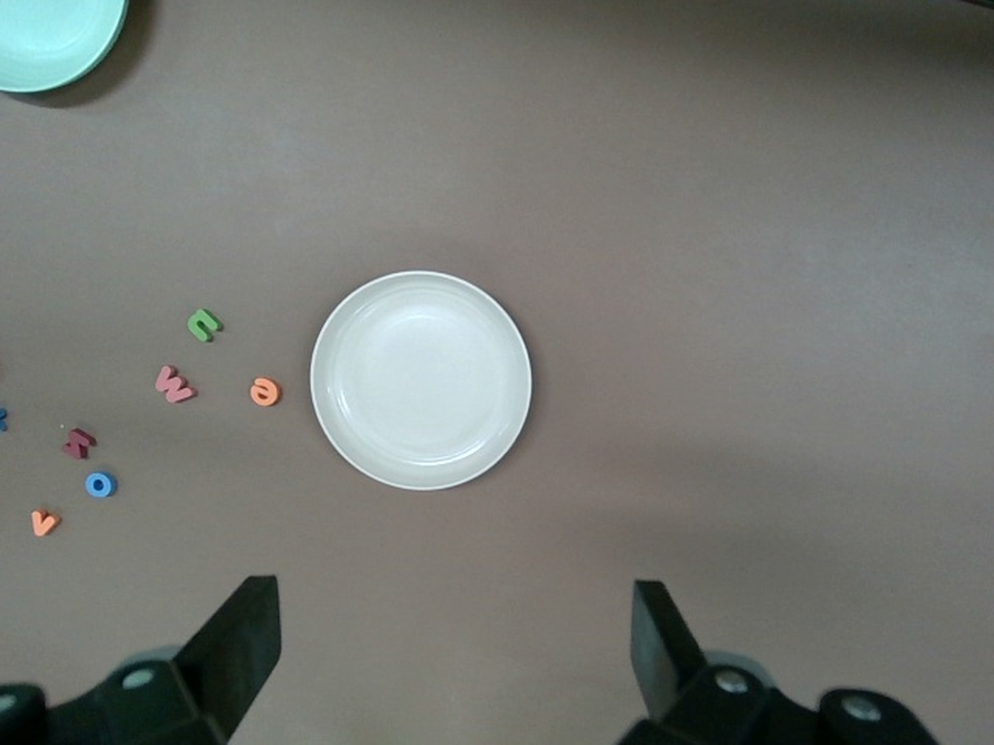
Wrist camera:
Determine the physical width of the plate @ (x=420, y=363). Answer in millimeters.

197 millimeters

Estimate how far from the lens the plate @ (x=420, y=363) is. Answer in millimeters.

554 millimeters

